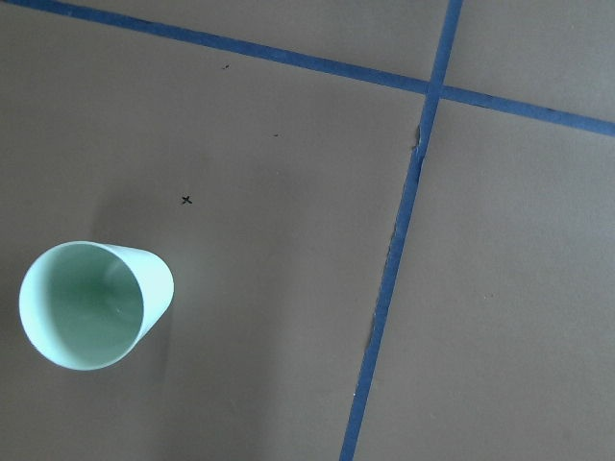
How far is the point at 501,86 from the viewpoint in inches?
13.09

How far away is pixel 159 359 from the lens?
0.343m

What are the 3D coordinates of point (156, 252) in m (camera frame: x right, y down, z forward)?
(-0.117, 0.018, 0.341)

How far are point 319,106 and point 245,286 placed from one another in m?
0.149

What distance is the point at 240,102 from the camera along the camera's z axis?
0.338m

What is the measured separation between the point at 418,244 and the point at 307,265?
86mm

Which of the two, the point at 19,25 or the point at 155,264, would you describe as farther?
the point at 19,25

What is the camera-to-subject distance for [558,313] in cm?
33.4

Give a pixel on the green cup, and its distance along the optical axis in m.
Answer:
(85, 303), 0.318 m

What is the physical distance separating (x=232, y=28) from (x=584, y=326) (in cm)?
34.9

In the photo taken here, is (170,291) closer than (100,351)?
No

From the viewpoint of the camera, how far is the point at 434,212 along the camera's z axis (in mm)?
335

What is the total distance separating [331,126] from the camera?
33.6 centimetres

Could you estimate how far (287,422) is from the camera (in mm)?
341

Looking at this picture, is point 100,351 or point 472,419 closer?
point 100,351

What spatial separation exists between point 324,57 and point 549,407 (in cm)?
31.5

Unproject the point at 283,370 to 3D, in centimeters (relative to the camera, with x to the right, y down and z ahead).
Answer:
(-1.9, 10.8, 34.0)

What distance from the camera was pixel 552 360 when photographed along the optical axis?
13.17 inches
